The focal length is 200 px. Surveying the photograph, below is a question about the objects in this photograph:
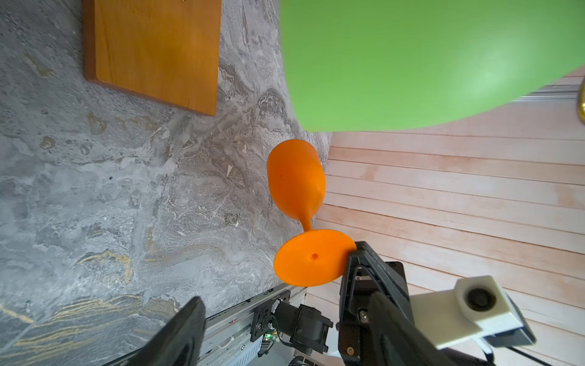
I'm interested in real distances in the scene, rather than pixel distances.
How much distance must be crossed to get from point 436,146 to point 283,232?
0.639m

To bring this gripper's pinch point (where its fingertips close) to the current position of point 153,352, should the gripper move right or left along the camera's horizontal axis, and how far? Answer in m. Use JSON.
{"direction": "left", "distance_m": 0.042}

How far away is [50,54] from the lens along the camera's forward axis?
0.142m

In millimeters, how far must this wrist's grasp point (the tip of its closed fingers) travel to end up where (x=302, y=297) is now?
752

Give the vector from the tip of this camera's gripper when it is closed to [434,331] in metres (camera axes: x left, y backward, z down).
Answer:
(-0.127, -0.082, 0.066)

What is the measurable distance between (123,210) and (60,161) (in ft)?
0.195

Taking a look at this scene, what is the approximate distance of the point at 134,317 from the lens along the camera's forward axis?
0.721 ft

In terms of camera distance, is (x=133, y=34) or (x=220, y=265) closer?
(x=133, y=34)

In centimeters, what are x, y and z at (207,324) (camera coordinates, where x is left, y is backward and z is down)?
(12.6, -32.4, 20.2)

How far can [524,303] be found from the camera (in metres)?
0.597

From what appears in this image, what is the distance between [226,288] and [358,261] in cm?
27.0

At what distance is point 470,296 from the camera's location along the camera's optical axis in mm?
176

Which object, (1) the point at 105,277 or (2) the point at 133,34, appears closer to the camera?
(2) the point at 133,34

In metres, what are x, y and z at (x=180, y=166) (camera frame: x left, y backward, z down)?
(0.127, -0.243, -0.023)

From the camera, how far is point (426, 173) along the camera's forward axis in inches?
29.28

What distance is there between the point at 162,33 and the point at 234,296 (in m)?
0.374

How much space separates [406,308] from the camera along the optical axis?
0.180m

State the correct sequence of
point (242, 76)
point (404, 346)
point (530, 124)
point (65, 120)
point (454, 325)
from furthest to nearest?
point (530, 124) > point (242, 76) > point (454, 325) > point (65, 120) > point (404, 346)

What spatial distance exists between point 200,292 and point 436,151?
84.3 cm

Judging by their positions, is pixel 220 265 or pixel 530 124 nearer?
pixel 220 265

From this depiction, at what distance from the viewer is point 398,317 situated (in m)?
0.076

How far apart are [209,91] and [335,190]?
27.39 inches

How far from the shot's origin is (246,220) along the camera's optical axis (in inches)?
15.00

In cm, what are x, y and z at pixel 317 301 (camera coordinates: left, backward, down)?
(-12.0, -80.0, 41.7)

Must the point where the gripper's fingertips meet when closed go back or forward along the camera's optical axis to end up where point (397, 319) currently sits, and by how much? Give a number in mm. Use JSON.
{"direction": "back", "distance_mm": 20}

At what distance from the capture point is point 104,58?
0.499ft

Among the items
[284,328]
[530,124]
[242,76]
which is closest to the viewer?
[242,76]
